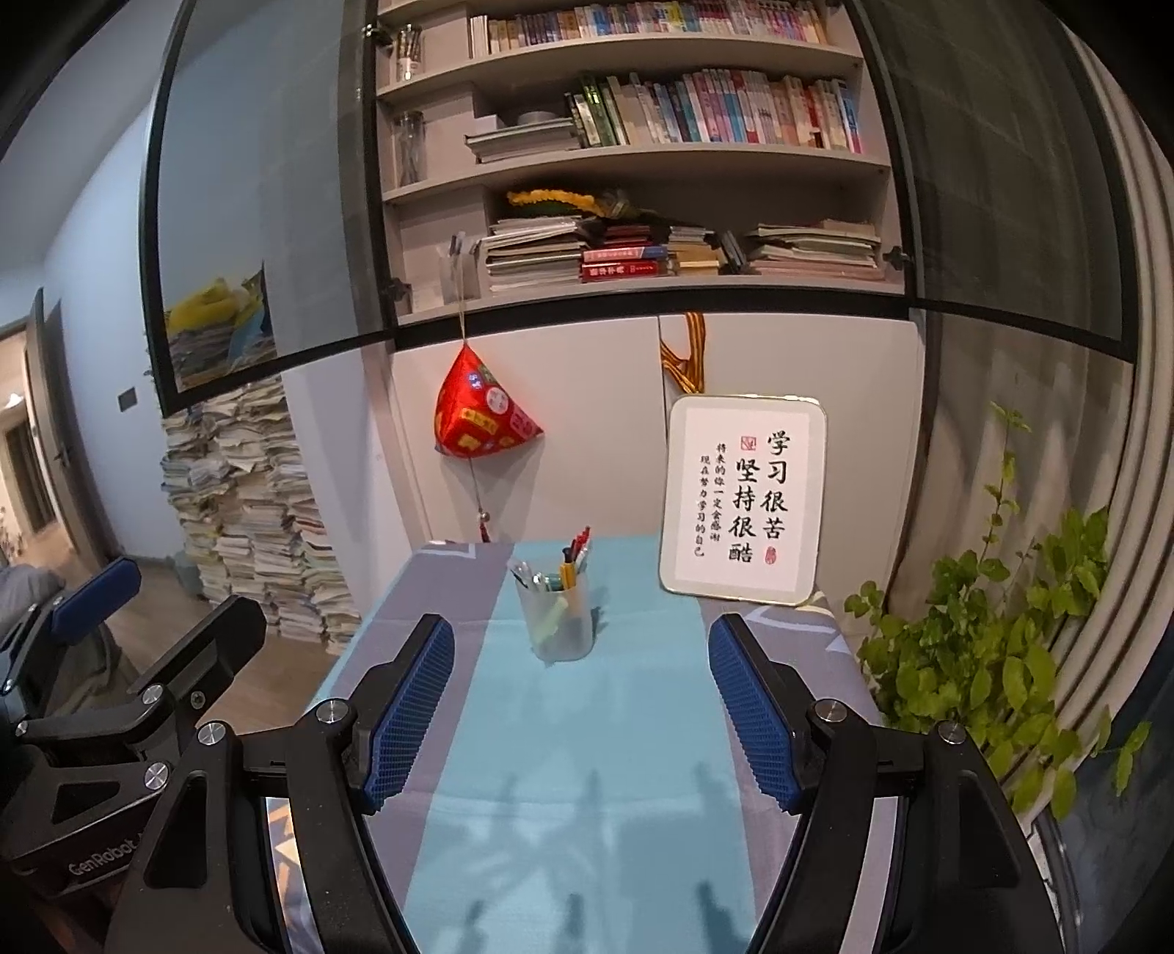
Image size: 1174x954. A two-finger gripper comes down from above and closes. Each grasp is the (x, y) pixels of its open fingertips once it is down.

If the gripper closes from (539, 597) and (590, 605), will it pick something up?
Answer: No

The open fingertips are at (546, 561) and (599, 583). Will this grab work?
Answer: Yes

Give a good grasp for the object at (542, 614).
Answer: [[511, 592], [599, 569]]

